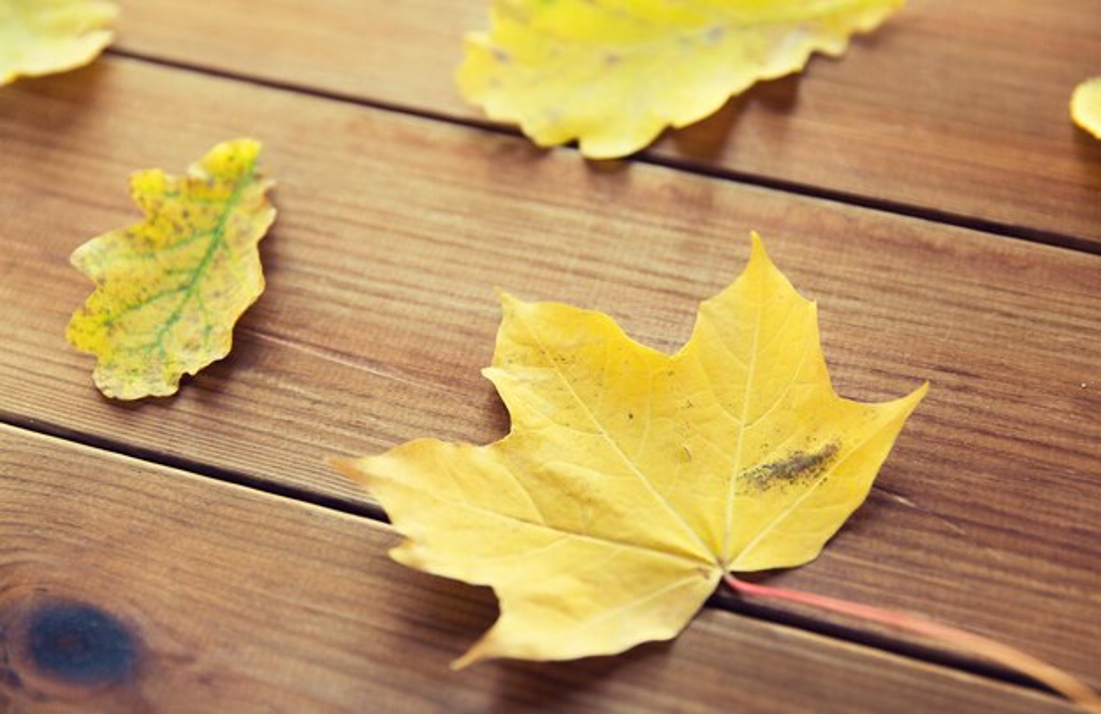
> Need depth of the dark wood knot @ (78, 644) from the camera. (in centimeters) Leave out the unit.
36.6
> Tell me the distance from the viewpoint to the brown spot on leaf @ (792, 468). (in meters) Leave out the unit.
0.369
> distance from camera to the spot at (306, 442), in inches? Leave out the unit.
15.4
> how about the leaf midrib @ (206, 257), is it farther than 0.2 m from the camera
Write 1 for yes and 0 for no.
1
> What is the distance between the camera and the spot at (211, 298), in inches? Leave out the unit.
16.1
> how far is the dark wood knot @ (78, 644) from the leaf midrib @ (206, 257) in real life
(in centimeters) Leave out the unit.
9.6
